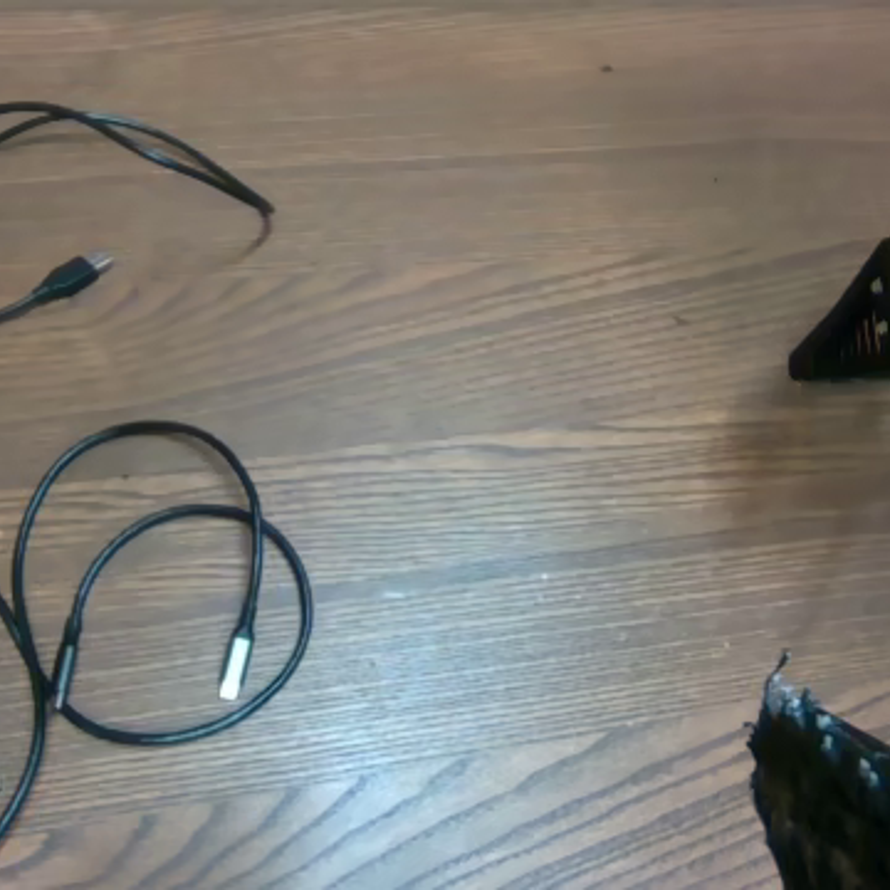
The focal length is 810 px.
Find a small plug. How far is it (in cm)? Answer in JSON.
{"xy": [82, 270], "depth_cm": 45.8}
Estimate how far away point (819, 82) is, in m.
0.632
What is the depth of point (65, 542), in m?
0.393
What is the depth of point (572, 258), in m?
0.516
